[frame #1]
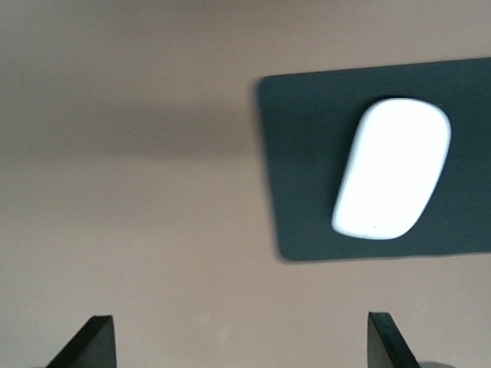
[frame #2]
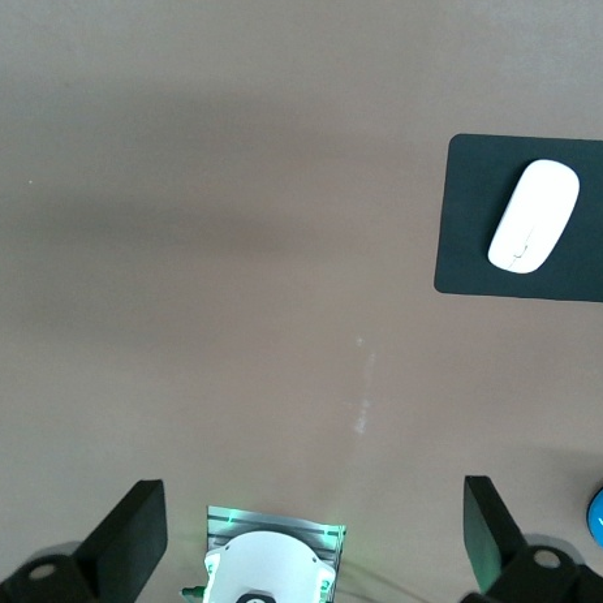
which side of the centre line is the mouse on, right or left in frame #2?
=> right
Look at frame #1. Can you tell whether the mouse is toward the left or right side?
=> right
